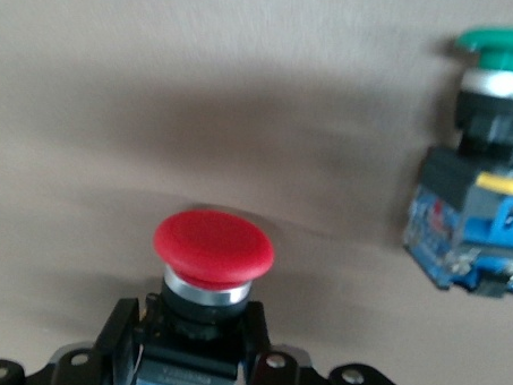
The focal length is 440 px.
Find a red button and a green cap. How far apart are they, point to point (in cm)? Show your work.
Red button: pixel (216, 251), depth: about 13.5 cm
Green cap: pixel (506, 48), depth: about 12.2 cm
Offset across the image: about 10.1 cm
Depth offset = 13.5 - 12.2 = 1.3 cm
Distance = sqrt(offset across the image^2 + depth offset^2) = sqrt(10.1^2 + 1.3^2) = 10.2 cm
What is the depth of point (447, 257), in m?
0.131
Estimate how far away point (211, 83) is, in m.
0.159
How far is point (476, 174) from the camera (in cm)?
12.4
